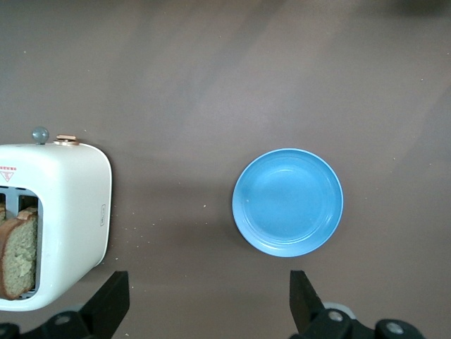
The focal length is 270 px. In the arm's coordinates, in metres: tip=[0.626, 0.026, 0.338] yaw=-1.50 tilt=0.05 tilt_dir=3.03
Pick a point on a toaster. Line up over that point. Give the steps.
Toaster: pixel (61, 176)
Spot straight below the gripper: (224, 181)
Error right in the image ≈ -0.207 m
Error up in the image ≈ 0.034 m
Image right, in the arm's axes = (cos(yaw), sin(yaw)) = (cos(-1.50), sin(-1.50)) = (0.071, -0.997)
Image up, in the arm's axes = (-sin(yaw), cos(yaw)) = (0.997, 0.071)
Move = error right · image right + error up · image up = -0.207 · (0.071, -0.997) + 0.034 · (0.997, 0.071) = (0.019, 0.209) m
New position = tip + move = (0.626, 0.026) + (0.019, 0.209) = (0.645, 0.235) m
Distance to move = √(0.019² + 0.209²) = 0.210 m
Lined up already (within 0.02 m)? 0.210 ≥ 0.02, so no
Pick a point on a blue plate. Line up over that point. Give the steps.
Blue plate: pixel (287, 201)
Spot straight below the gripper: (224, 181)
Error right in the image ≈ 0.116 m
Error up in the image ≈ -0.040 m
Image right, in the arm's axes = (cos(yaw), sin(yaw)) = (cos(-1.50), sin(-1.50)) = (0.071, -0.997)
Image up, in the arm's axes = (-sin(yaw), cos(yaw)) = (0.997, 0.071)
Move = error right · image right + error up · image up = 0.116 · (0.071, -0.997) + (-0.040) · (0.997, 0.071) = (-0.032, -0.118) m
New position = tip + move = (0.626, 0.026) + (-0.032, -0.118) = (0.594, -0.092) m
Distance to move = √((-0.032)² + (-0.118)²) = 0.122 m
Lined up already (within 0.02 m)? 0.122 ≥ 0.02, so no
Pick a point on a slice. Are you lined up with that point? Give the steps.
Slice: pixel (17, 231)
Spot straight below the gripper: (224, 181)
Error right in the image ≈ -0.248 m
Error up in the image ≈ -0.028 m
Image right, in the arm's axes = (cos(yaw), sin(yaw)) = (cos(-1.50), sin(-1.50)) = (0.071, -0.997)
Image up, in the arm's axes = (-sin(yaw), cos(yaw)) = (0.997, 0.071)
Move = error right · image right + error up · image up = -0.248 · (0.071, -0.997) + (-0.028) · (0.997, 0.071) = (-0.046, 0.245) m
New position = tip + move = (0.626, 0.026) + (-0.046, 0.245) = (0.580, 0.271) m
Distance to move = √((-0.046)² + 0.245²) = 0.249 m
Lined up (within 0.02 m)? 0.249 ≥ 0.02, so no
